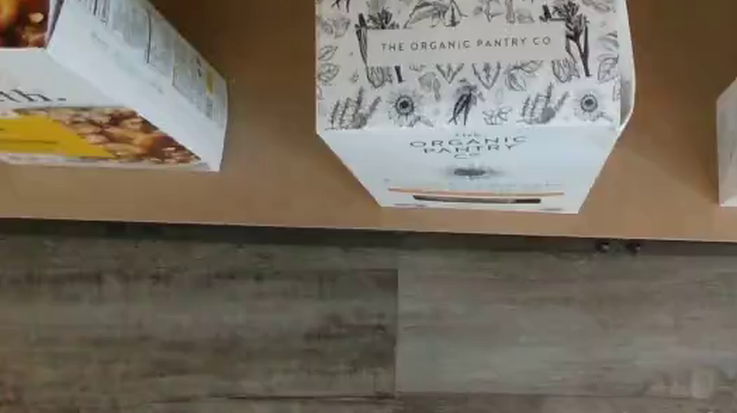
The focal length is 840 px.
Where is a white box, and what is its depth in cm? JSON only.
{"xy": [474, 94], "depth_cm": 32.6}
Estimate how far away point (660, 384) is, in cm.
55.6
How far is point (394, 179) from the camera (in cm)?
41.9
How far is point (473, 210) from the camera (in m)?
0.505
